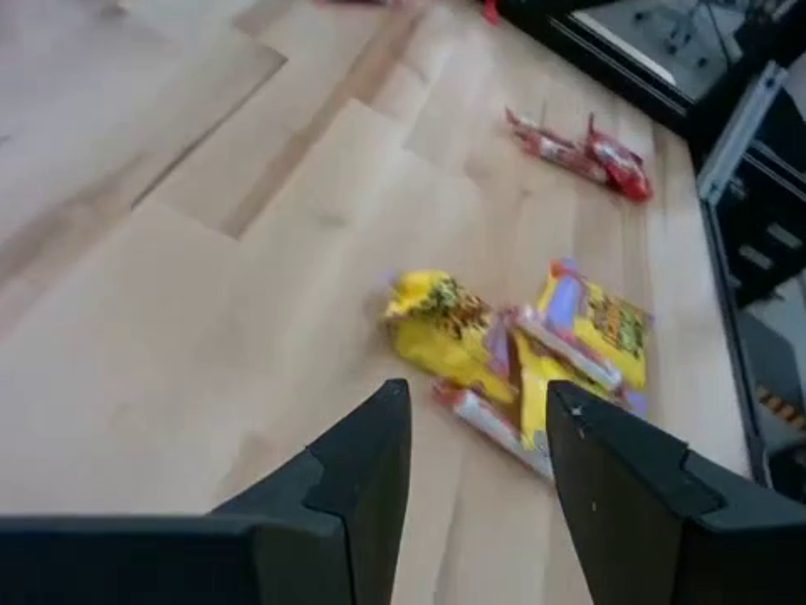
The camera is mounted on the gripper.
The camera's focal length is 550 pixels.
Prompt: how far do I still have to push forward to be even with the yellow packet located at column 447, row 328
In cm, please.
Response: 13.4 cm from the fingertips.

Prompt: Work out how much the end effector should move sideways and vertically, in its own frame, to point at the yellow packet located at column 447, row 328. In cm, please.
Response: You'd move 0.3 cm left and 3.8 cm down.

